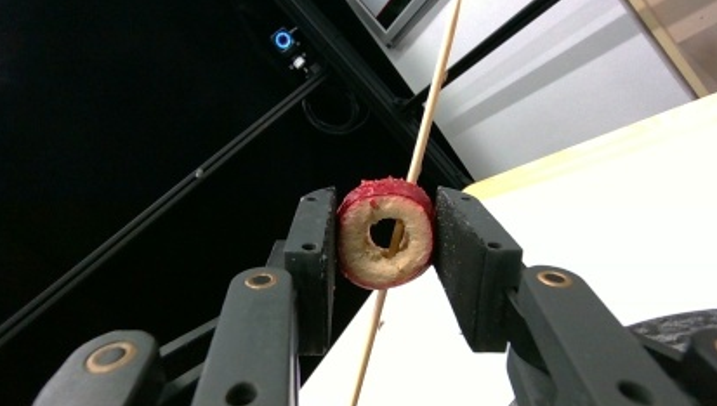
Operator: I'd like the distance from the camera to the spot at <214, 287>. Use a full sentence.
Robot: The z-distance from the camera to the spot at <214, 287> is 1.175 metres.
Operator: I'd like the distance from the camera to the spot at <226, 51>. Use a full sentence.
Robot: The z-distance from the camera to the spot at <226, 51> is 1.315 metres.
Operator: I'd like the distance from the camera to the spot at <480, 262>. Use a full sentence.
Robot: The z-distance from the camera to the spot at <480, 262> is 0.076 metres.
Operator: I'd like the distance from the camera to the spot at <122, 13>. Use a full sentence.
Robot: The z-distance from the camera to the spot at <122, 13> is 1.160 metres.
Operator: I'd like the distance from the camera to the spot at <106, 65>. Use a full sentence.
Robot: The z-distance from the camera to the spot at <106, 65> is 1.123 metres.
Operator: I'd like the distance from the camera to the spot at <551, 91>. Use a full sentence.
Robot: The z-distance from the camera to the spot at <551, 91> is 1.377 metres.
